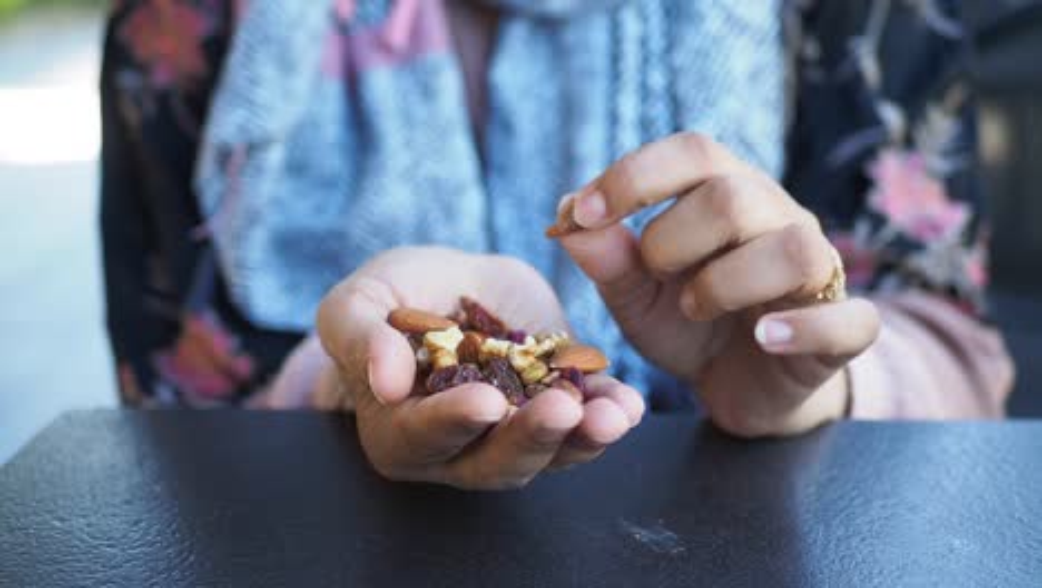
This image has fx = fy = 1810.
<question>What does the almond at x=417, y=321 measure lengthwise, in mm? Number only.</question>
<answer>22</answer>
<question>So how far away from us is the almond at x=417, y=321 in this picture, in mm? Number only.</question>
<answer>592</answer>
